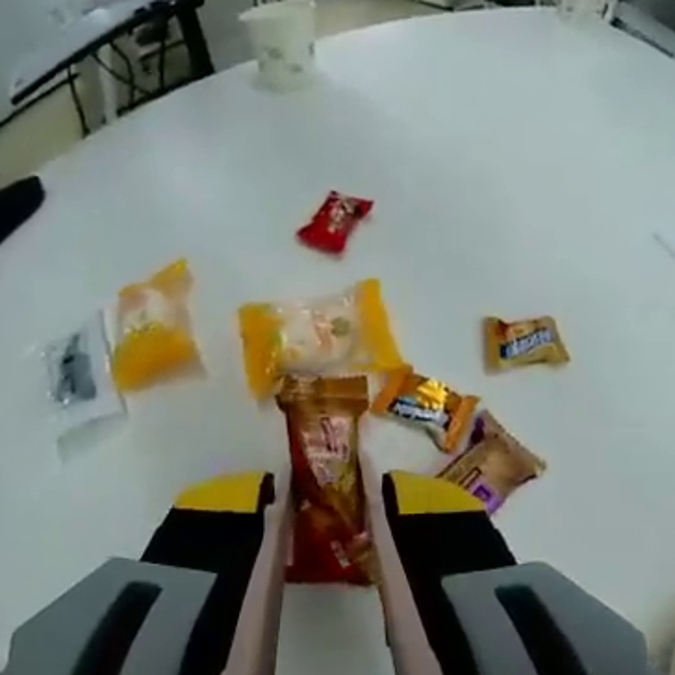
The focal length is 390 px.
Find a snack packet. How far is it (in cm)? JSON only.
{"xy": [336, 332], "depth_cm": 17.5}
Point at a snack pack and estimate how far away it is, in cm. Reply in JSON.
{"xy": [325, 407], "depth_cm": 14.1}
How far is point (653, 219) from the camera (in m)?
0.215
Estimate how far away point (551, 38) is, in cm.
43.5
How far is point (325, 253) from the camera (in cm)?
22.6
